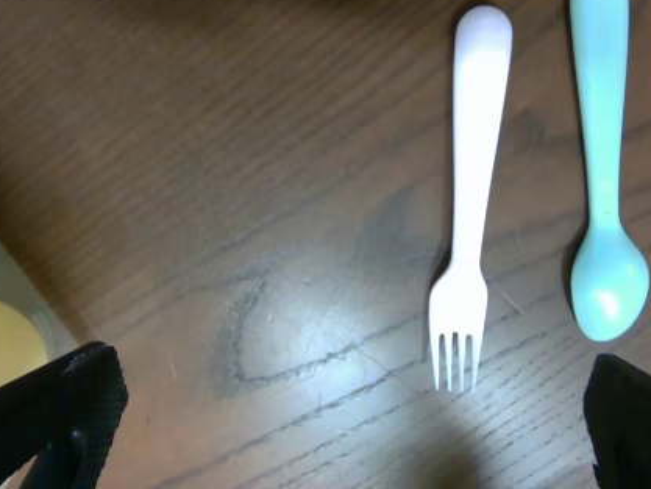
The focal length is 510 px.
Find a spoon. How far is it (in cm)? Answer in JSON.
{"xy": [609, 278], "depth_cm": 21.2}
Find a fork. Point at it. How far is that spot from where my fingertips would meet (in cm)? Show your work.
Where the fingertips would meet: pixel (345, 392), depth ≈ 9.5 cm
Fork: pixel (456, 302), depth ≈ 21.8 cm
Ahead = object depth − fingertip depth = 21.8 − 9.5 = 12.3 cm
Right of the fingertips ≈ 4.8 cm
Down from the fingertips ≈ 0.7 cm
Distance = √(ahead² + right² + down²) = √(12.3² + 4.8² + 0.7²) = 13.2 cm
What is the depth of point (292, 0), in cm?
19.6
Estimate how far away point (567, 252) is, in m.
0.220
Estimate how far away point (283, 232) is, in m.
0.217
